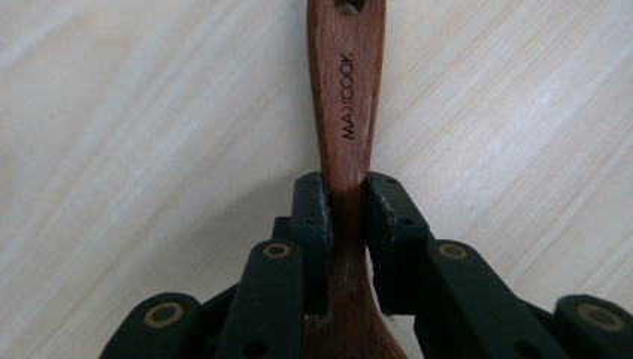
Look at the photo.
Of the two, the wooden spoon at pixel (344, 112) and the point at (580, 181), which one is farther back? That's the point at (580, 181).
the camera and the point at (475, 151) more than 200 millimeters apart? No
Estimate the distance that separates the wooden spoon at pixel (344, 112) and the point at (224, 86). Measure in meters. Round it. That's roughly 0.05 meters.
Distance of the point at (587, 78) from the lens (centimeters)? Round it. Somewhere near 12 centimeters.
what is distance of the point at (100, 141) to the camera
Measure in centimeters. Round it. 11 centimeters or so.
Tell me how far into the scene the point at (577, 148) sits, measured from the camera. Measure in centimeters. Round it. Approximately 12 centimeters.
